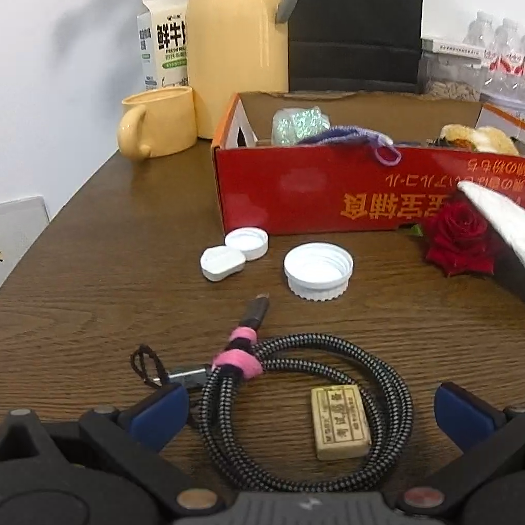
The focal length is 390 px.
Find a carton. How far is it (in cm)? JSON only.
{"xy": [164, 48], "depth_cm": 45.7}
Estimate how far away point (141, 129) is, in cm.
40.9
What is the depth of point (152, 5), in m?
0.41
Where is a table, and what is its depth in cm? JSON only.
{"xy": [107, 266], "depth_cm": 26.1}
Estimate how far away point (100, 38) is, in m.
0.56
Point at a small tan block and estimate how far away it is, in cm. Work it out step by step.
Location: (340, 421)
Opposite edges: (312, 424), (366, 419)
Size in pixels = √((366 - 312)² + (424 - 419)²) = 54 px
Actual size ≈ 2.3 cm
Distance from the camera = focal length × actual size / size in pixels = 390 × 2.3 / 54 = 16.6 cm
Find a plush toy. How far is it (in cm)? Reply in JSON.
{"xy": [481, 137], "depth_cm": 33.8}
